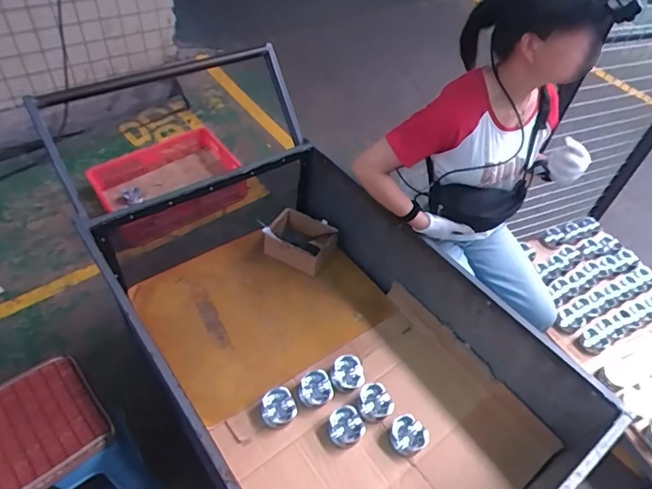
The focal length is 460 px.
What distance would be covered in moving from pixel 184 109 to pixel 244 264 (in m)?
1.318

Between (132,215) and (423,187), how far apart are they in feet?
2.506

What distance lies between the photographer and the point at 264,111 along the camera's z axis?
2472mm

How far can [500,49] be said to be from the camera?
102.7 centimetres

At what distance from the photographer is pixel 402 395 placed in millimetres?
1213

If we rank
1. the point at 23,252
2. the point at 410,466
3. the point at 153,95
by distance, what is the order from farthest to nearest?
the point at 153,95 → the point at 23,252 → the point at 410,466

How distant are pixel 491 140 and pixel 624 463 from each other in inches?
46.07

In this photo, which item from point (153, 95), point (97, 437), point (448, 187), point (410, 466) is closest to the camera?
point (97, 437)

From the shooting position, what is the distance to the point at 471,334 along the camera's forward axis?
122.6 centimetres

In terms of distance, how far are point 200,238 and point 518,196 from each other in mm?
1314

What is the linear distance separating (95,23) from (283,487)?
2031 millimetres

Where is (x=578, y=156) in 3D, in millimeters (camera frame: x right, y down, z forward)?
(614, -214, 1121)

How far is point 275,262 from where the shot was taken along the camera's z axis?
4.691 ft

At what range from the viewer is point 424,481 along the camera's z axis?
3.548 ft

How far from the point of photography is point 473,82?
1.087 meters

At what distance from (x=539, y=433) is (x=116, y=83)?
1341 mm

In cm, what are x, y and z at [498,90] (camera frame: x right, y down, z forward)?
(39.5, -35.4, 105.5)

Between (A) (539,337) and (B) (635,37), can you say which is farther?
(B) (635,37)

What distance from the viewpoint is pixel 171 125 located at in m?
2.274

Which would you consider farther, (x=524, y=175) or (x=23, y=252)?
(x=23, y=252)

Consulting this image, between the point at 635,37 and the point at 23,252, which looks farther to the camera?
the point at 23,252

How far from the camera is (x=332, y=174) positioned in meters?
1.414

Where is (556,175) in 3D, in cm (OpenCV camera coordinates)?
(57.7, -17.3, 115.0)
